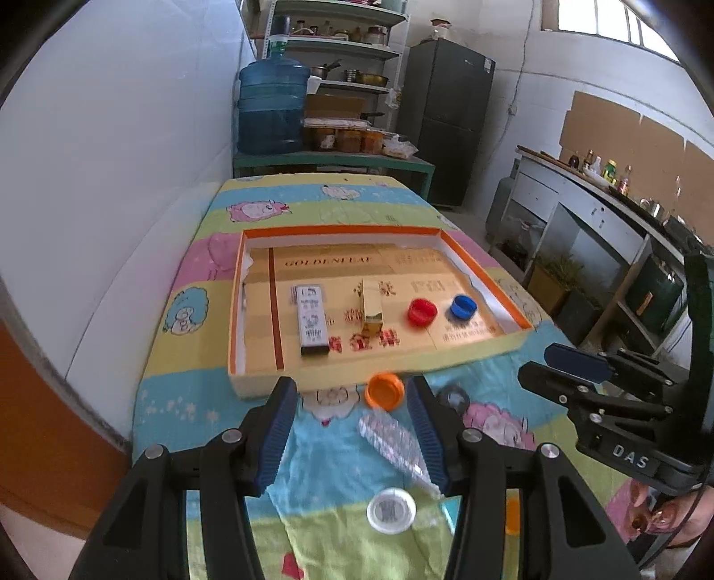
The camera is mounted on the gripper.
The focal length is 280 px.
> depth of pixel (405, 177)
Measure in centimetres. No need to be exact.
204 centimetres.
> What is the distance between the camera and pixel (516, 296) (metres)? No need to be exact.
0.36 metres.
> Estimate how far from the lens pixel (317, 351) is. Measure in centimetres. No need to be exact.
23 centimetres.
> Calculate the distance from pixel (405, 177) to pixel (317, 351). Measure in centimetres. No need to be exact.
218 centimetres.
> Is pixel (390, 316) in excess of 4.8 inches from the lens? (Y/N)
Y.
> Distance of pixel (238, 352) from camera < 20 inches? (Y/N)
Y.
